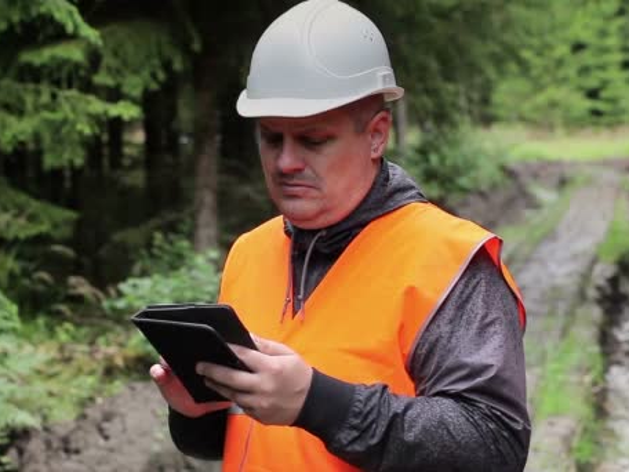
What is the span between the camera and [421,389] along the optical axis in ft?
6.39

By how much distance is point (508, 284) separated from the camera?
6.68 feet

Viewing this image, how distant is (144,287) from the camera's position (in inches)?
304

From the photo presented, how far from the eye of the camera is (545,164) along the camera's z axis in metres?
32.0

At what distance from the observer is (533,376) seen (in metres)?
8.86

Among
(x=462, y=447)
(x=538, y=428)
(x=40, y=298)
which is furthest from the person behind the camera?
(x=40, y=298)

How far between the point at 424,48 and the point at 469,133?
15.4m

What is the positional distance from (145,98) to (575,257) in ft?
24.3

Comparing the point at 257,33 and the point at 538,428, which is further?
the point at 257,33

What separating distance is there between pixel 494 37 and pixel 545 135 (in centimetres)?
3558

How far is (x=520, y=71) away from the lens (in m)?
13.3

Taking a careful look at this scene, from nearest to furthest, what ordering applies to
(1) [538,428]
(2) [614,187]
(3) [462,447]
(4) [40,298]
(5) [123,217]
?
(3) [462,447]
(1) [538,428]
(4) [40,298]
(5) [123,217]
(2) [614,187]

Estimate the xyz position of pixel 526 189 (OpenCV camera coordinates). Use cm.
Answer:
(559, -122, 2587)

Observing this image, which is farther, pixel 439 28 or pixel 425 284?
pixel 439 28

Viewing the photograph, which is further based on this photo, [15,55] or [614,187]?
[614,187]

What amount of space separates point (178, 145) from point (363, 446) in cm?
1204

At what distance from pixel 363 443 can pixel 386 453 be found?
57 millimetres

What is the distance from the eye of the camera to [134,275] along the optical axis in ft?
31.0

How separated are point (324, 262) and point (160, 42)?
659 cm

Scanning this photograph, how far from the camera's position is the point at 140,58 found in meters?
8.18

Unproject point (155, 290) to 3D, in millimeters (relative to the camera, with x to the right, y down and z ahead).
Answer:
(-1254, 429, 7751)

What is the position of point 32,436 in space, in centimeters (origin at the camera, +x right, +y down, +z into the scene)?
(-187, 133, 653)

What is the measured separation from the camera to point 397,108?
54.3 feet
